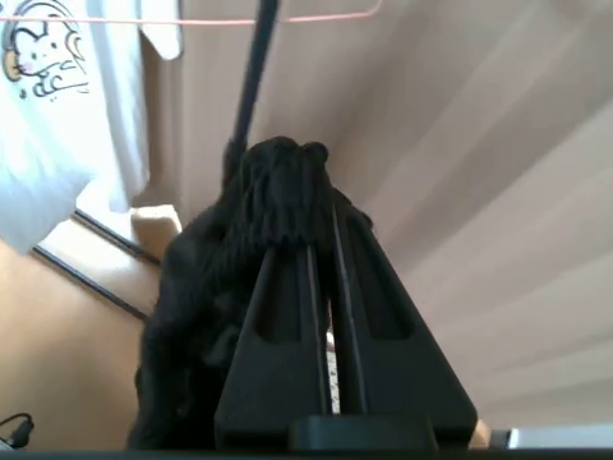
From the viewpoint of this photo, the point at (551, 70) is 20 in away.
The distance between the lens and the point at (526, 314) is 35 in.
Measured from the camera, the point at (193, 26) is 27 in away.
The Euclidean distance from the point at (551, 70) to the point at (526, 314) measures 22 in.
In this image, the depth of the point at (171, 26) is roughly 27 in.
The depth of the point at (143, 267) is 51 in.
